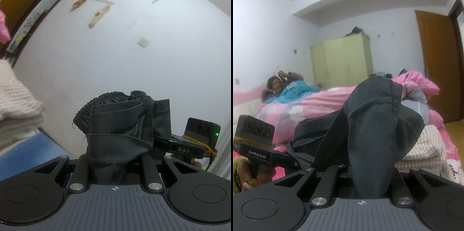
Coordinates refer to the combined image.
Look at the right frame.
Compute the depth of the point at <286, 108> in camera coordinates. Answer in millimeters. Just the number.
1014
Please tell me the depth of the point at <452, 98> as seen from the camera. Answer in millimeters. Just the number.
1897
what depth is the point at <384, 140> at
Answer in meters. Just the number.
0.068
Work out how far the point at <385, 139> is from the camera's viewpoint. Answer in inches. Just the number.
2.7
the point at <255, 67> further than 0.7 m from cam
Yes.
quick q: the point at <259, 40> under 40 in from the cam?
No.
